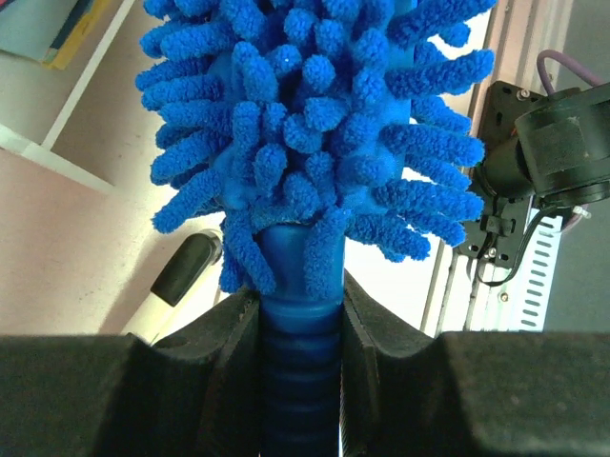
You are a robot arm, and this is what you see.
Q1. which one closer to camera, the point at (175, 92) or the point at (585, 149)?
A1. The point at (175, 92)

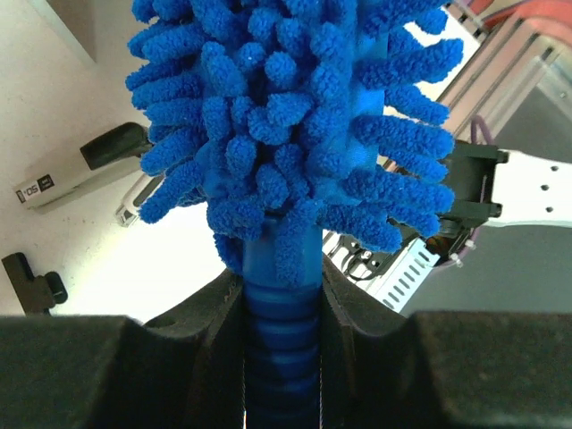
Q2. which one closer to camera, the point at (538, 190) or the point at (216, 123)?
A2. The point at (216, 123)

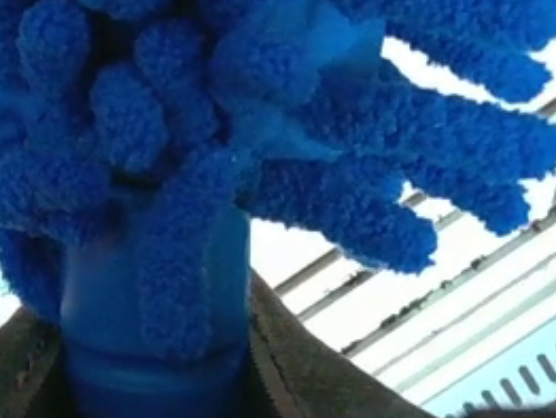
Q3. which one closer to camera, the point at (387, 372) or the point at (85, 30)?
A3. The point at (85, 30)

